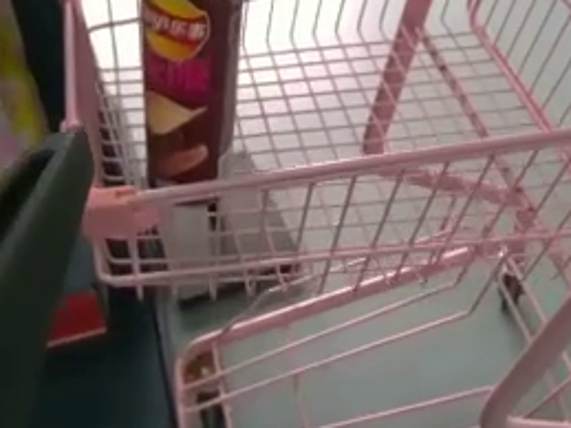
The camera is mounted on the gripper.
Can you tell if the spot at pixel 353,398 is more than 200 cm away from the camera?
no
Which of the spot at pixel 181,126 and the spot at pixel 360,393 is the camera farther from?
the spot at pixel 360,393
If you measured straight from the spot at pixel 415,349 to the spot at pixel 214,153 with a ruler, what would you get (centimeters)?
approx. 76.1 cm
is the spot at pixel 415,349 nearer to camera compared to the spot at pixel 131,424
no
